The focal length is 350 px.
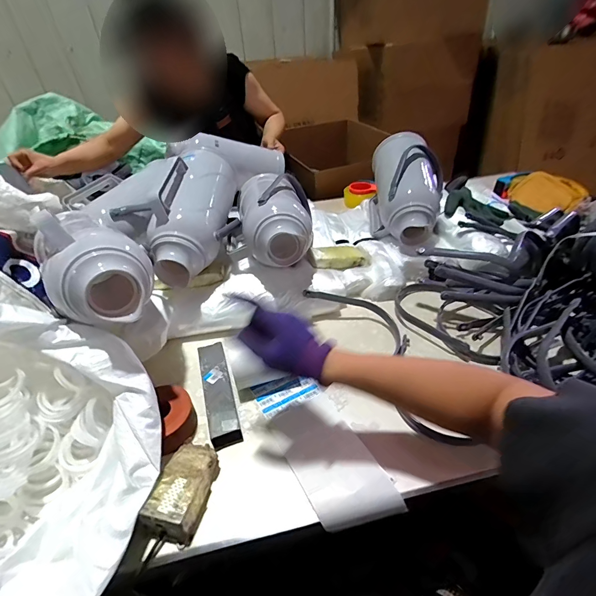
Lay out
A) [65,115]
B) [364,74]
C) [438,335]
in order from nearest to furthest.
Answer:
1. [438,335]
2. [65,115]
3. [364,74]

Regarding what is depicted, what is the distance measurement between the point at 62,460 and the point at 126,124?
116.7 centimetres

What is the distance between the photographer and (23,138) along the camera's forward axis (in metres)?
1.502

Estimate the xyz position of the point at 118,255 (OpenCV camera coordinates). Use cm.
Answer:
(-25.7, -6.1, 49.5)

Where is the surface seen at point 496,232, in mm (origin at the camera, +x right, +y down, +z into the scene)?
(470, -154, 818)

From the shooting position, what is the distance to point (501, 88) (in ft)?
6.474

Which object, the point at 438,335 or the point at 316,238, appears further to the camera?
the point at 316,238

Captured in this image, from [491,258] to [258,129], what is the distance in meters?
1.040

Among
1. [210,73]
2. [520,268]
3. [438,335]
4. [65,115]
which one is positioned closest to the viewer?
[438,335]

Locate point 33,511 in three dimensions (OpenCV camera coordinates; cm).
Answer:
(-36.3, 29.3, 47.4)

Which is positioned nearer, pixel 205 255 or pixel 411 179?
pixel 205 255

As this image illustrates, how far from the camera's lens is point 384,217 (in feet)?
2.914

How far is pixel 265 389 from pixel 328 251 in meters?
0.358

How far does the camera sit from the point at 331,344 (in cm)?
47.2

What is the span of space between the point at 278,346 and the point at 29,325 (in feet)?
1.123

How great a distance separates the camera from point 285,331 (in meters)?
0.443

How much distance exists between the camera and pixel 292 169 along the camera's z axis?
129.3 centimetres

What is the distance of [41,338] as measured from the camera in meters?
0.479

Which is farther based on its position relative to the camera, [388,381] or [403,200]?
[403,200]

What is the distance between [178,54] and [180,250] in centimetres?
76.0

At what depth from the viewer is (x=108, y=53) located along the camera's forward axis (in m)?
1.048

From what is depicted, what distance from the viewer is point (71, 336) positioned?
49.0cm

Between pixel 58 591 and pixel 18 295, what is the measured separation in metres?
0.550
